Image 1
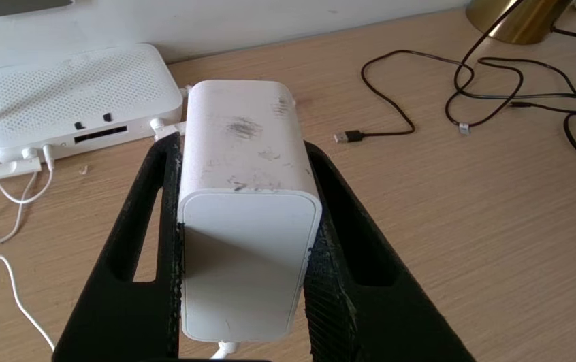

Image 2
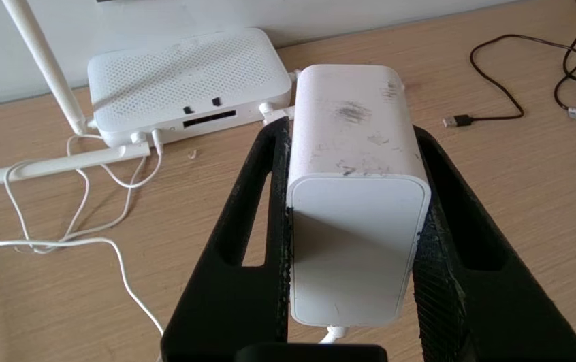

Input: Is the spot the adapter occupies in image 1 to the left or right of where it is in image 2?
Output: left
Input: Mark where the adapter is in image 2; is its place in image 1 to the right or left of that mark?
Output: left
